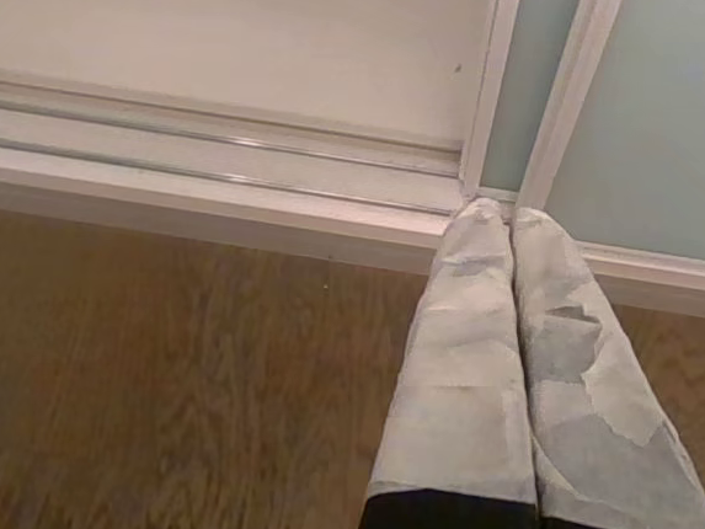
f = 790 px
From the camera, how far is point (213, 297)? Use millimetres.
Depth: 750 millimetres.
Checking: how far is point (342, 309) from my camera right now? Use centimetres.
74.4 centimetres, roughly.
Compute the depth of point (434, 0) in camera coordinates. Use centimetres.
79.7 centimetres or so.
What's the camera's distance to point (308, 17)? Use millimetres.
I'd say 789 millimetres.
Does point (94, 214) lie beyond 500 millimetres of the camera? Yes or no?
Yes.
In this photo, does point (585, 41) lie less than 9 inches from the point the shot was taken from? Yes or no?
No.
